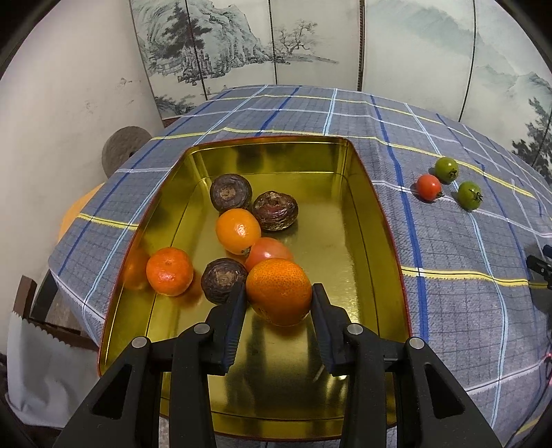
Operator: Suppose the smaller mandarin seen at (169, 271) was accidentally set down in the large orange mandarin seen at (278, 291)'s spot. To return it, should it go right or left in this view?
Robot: left
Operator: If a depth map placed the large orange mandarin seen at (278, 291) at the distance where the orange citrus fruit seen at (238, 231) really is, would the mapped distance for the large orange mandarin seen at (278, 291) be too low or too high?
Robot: too high
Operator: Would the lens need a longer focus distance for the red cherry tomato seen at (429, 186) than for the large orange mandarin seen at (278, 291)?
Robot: yes
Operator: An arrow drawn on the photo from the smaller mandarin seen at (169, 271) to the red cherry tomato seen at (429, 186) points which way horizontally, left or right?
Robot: right
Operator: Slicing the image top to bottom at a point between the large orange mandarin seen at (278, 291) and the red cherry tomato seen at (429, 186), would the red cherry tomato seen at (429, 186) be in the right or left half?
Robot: right
